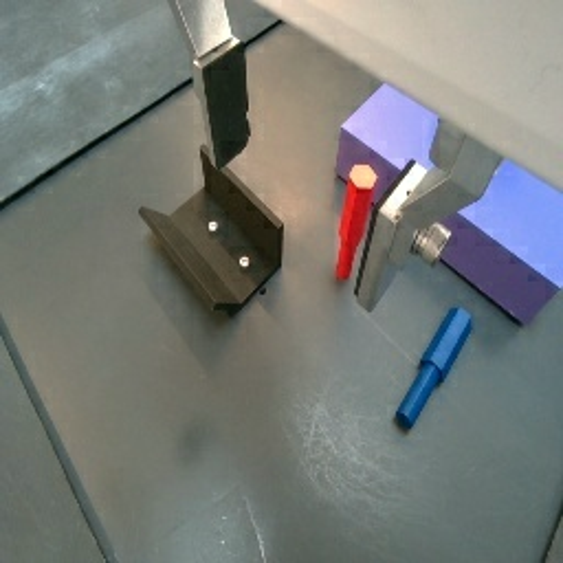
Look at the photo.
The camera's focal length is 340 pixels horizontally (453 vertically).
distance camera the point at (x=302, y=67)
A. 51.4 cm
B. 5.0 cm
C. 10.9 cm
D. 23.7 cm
A. 51.4 cm
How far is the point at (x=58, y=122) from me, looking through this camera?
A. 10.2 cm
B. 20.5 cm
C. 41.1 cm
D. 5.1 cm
C. 41.1 cm
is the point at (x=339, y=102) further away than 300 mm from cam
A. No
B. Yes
B. Yes
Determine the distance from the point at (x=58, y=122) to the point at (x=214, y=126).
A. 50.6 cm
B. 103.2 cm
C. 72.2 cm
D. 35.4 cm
D. 35.4 cm
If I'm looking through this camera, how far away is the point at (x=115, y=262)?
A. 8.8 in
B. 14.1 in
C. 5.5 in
B. 14.1 in
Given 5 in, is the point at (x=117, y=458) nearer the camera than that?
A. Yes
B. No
B. No
